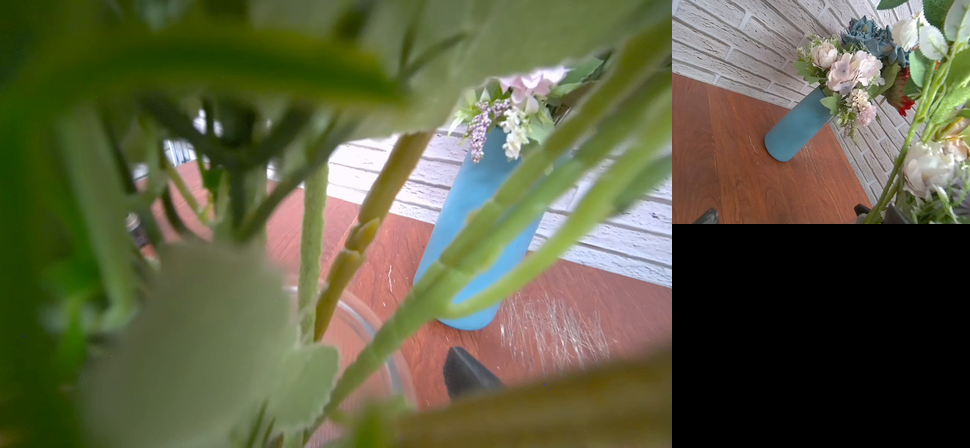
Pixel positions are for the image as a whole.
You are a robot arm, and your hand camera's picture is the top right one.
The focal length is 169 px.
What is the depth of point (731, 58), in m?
0.48
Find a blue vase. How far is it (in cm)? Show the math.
Location: (795, 123)
Edges: (787, 113), (811, 138)
Span in the image = sqrt((811 - 787)**2 + (138 - 113)**2) = 35 px
Real span ~ 8.6 cm
Depth = focal length * real span / span in the image = 169 * 8.6 / 35 = 41.5 cm
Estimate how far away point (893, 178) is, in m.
0.16
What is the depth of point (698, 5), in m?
0.37
